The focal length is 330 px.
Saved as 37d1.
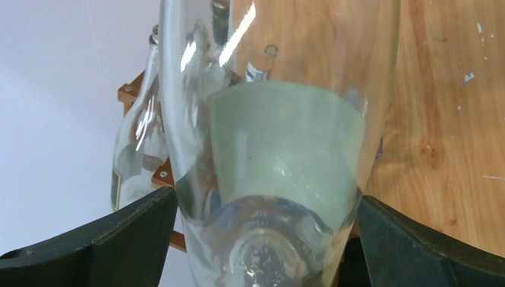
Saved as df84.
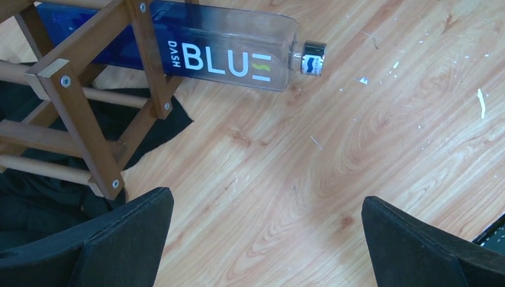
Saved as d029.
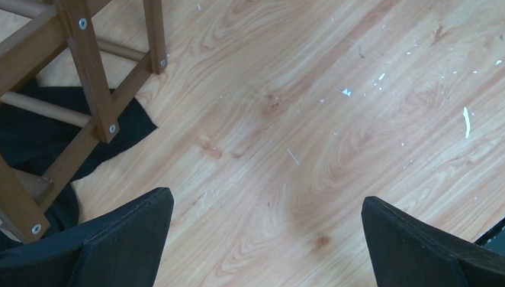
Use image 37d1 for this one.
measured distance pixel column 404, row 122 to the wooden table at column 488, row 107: 9 cm.
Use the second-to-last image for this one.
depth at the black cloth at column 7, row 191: 43 cm.
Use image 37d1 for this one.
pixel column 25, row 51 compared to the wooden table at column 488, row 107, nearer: The wooden table at column 488, row 107.
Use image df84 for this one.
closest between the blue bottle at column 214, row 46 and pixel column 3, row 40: The blue bottle at column 214, row 46.
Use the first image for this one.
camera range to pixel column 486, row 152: 29 cm.
